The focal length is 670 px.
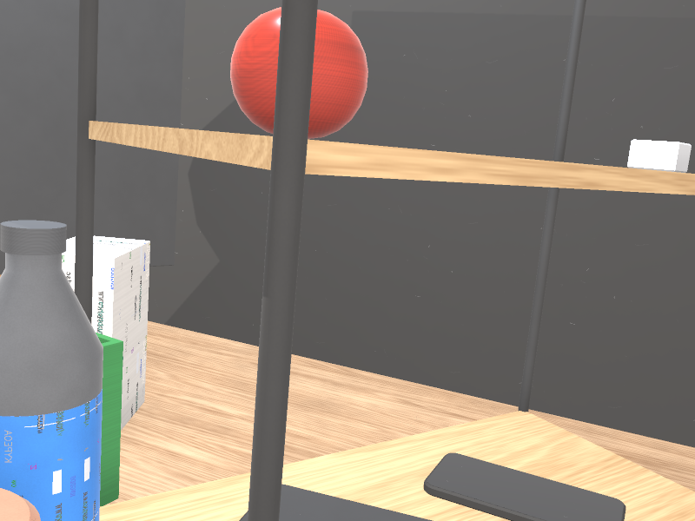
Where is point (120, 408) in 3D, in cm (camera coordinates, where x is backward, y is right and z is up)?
(-47.8, -16.2, -10.6)

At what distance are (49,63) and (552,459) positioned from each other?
0.63 metres

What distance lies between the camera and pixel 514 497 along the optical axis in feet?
1.65

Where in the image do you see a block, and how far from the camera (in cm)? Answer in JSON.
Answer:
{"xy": [659, 155], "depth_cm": 48.4}

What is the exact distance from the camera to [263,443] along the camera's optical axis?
0.710 ft

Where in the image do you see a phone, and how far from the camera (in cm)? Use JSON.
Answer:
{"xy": [516, 493], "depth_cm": 51.0}

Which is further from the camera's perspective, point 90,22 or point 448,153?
point 90,22

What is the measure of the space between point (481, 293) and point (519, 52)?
0.922 feet

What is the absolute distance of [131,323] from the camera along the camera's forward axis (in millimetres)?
601

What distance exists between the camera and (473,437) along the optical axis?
0.62 meters

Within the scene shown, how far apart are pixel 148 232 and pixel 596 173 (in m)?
0.62

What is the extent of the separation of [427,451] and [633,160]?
11.62 inches

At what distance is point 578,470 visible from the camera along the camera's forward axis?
0.58 meters

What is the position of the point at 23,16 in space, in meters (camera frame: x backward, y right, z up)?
(-0.674, -0.326, 0.246)

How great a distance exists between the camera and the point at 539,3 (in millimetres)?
740

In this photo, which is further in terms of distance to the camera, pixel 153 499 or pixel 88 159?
pixel 153 499

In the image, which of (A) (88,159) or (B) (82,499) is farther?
(A) (88,159)

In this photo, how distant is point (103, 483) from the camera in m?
0.48

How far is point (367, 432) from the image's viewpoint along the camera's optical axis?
0.64 metres
